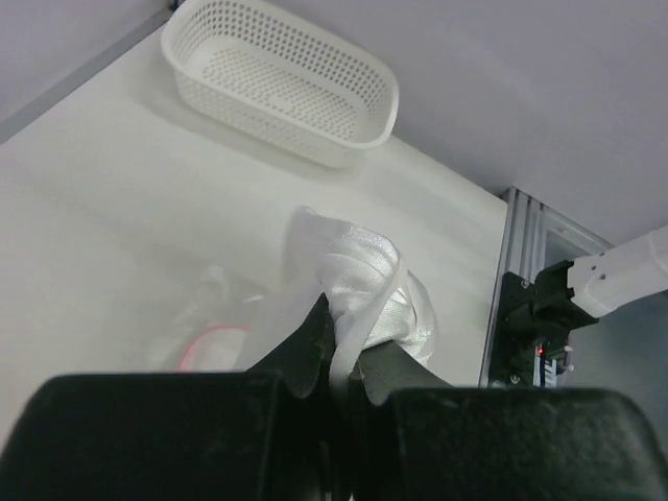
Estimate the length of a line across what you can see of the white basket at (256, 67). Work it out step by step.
Physical size ≈ 34.9 cm
Edges: (166, 28), (391, 126)
Size in the image = √((391 - 166)² + (126 - 28)²) = 245 px
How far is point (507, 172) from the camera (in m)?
0.80
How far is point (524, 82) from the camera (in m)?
0.66
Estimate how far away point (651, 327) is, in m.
0.78
